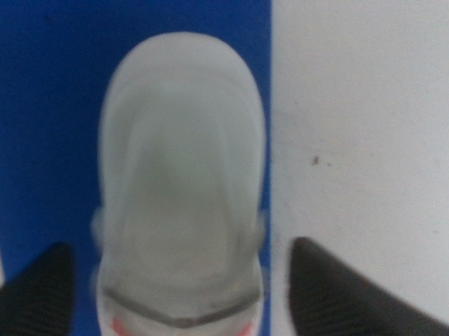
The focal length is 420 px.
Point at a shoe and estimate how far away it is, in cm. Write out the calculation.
Location: (179, 223)
Opposite edges: (101, 184), (261, 184)
Apparent size = 261 - 101 = 160 px
Actual size: about 5.4 cm
Distance = focal length * actual size / apparent size = 420 * 5.4 / 160 = 14.2 cm
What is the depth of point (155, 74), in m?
0.130
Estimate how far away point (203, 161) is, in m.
0.133
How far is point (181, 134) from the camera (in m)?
0.131
